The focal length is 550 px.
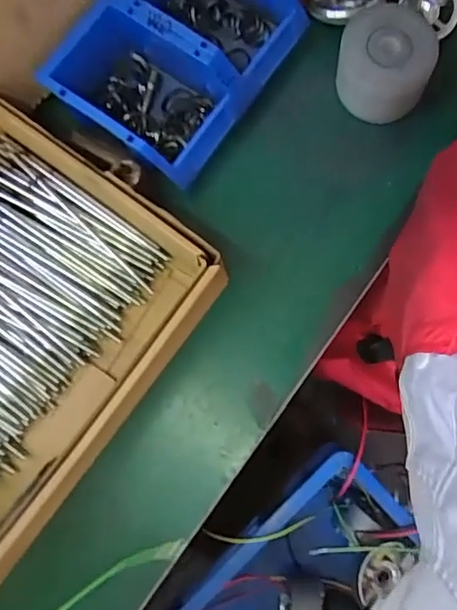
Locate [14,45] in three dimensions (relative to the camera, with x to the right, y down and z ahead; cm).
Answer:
(-17.7, -21.9, 47.2)

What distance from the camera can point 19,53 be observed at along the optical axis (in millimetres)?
482

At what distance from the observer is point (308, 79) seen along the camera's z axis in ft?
1.773

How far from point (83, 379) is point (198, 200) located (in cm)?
19.5

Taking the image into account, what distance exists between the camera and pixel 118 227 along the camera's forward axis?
1.666 ft

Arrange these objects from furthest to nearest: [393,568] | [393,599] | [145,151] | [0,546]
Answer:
[393,568], [145,151], [0,546], [393,599]

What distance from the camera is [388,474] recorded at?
0.902 meters

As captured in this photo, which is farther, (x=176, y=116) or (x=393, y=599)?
(x=176, y=116)

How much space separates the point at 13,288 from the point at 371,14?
40.5 cm

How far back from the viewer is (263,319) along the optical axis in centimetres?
51.2

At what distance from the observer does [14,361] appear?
1.634 feet

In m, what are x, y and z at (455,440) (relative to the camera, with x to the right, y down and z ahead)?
(0.114, 0.067, 0.264)

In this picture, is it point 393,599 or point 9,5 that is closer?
point 393,599

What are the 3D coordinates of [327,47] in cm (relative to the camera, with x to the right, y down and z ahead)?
(10.1, -26.1, 53.1)

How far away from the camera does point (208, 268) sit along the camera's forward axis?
1.413 ft

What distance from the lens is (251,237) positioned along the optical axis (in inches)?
20.69

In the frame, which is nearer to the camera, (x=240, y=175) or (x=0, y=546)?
(x=0, y=546)

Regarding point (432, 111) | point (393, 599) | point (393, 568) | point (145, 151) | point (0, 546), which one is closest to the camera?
point (393, 599)

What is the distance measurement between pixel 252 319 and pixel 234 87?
0.707ft

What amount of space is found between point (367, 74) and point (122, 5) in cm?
22.8

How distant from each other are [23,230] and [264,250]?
0.707 ft

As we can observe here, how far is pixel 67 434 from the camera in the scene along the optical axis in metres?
0.499

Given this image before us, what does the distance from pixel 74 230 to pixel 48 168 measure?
0.201 feet
